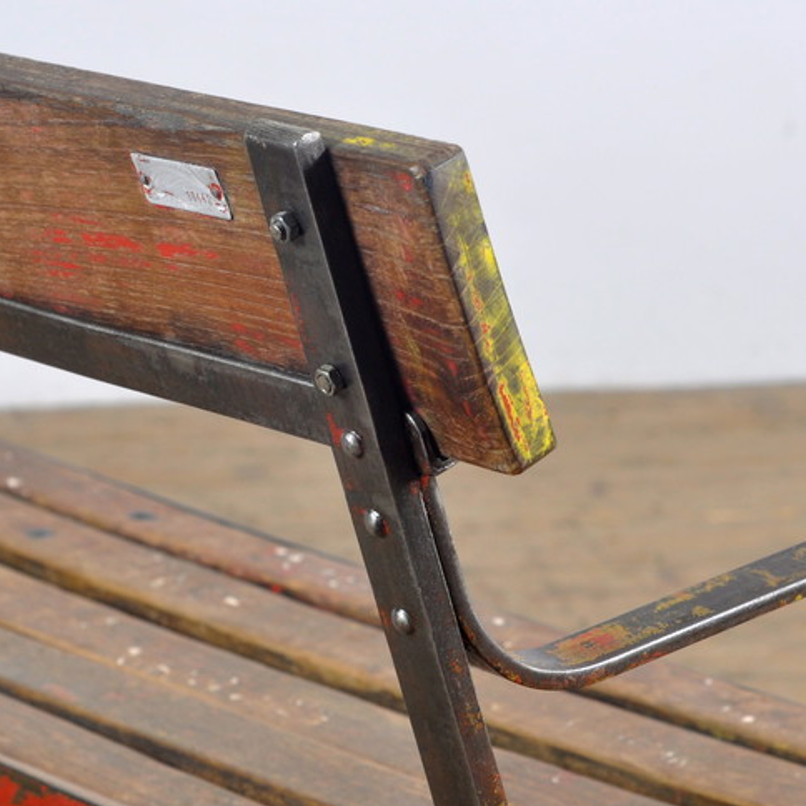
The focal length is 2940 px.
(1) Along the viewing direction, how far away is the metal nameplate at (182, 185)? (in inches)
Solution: 56.1 inches
